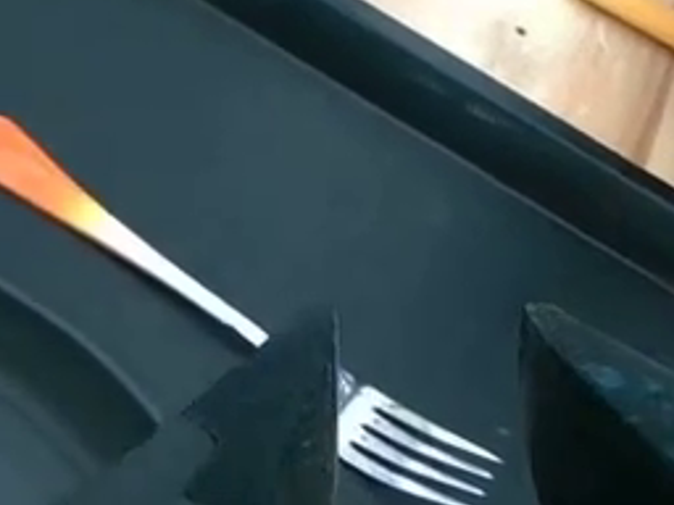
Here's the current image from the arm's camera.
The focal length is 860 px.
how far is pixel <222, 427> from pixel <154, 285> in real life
~17.3 centimeters.

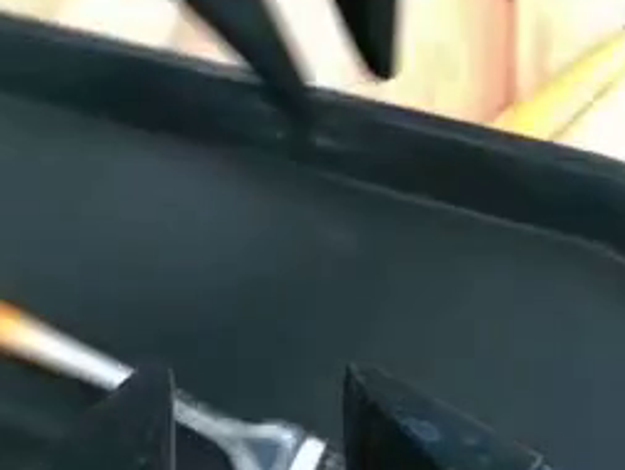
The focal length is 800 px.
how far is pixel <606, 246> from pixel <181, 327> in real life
~14.4 centimeters.

